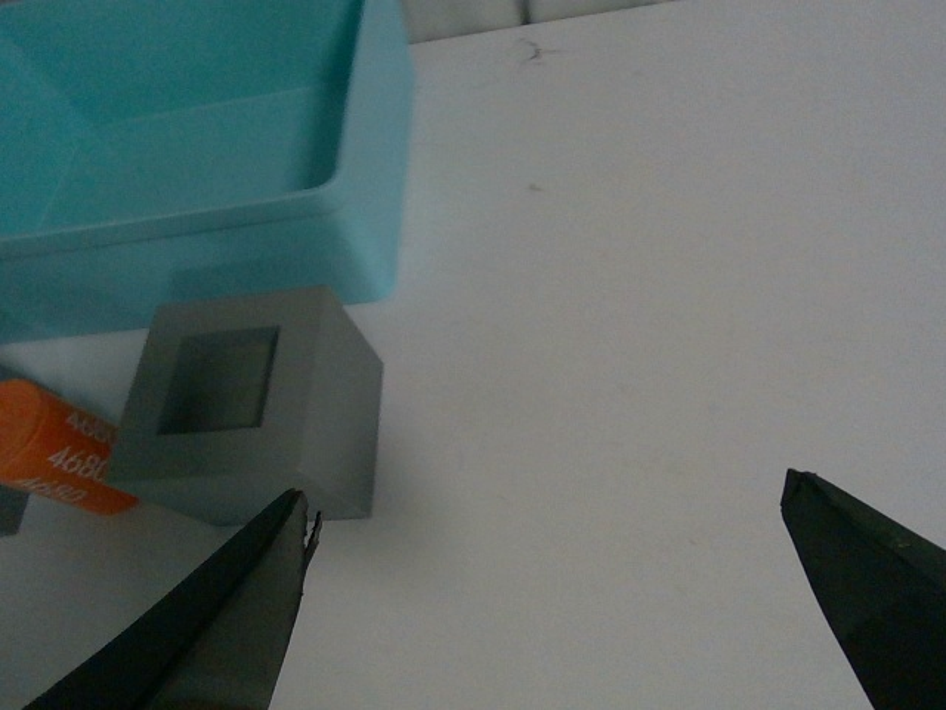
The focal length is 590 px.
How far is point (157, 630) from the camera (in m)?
0.068
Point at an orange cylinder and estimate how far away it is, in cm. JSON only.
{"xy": [53, 444], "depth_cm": 27.5}
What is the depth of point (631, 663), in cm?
24.8
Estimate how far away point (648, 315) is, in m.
0.325
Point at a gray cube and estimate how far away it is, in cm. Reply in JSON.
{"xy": [254, 400], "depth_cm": 26.1}
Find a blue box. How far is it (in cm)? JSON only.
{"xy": [201, 148], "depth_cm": 47.0}
